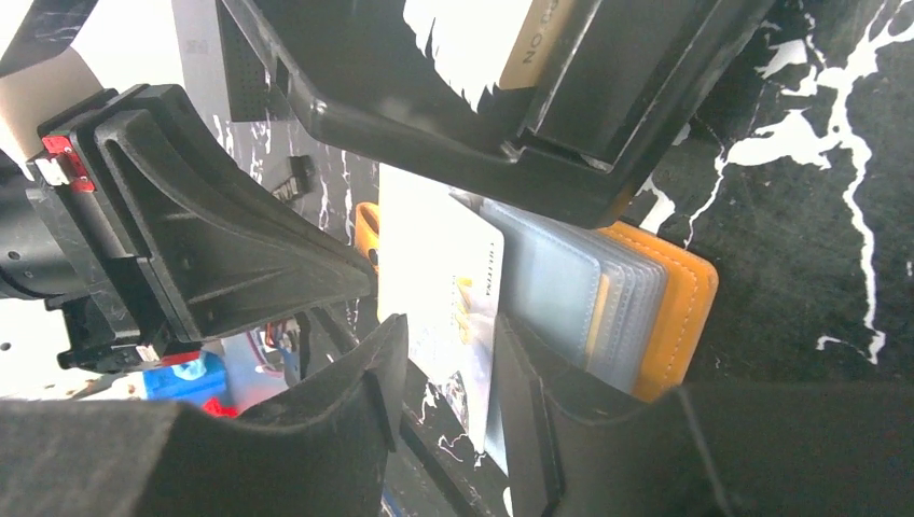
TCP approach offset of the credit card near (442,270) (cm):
3
